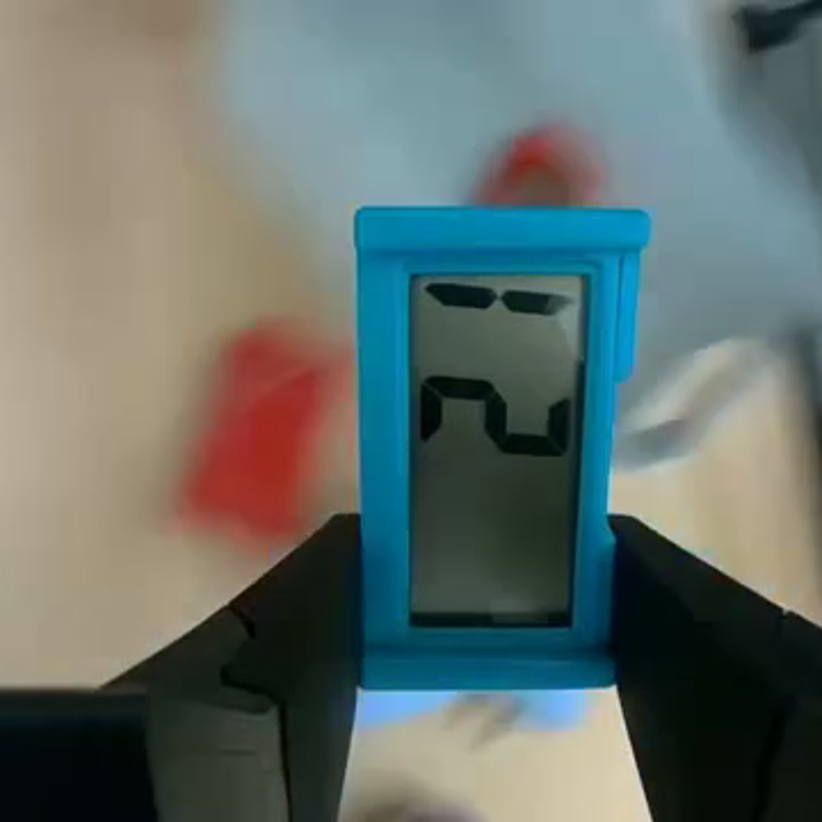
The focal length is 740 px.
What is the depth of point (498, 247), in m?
0.091
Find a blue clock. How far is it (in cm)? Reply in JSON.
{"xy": [496, 286], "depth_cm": 9.4}
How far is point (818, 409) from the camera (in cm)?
39.6
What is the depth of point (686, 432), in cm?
33.8
